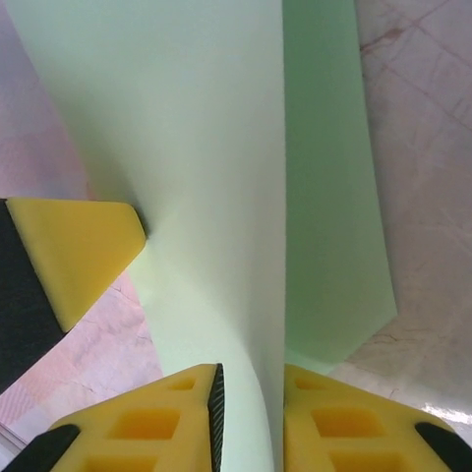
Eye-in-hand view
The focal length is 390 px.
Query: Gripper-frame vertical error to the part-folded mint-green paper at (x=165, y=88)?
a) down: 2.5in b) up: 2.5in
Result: b
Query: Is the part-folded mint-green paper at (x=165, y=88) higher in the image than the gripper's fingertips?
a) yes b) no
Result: a
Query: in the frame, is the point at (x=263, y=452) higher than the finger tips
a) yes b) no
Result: b
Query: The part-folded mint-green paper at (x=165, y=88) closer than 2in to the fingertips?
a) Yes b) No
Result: b
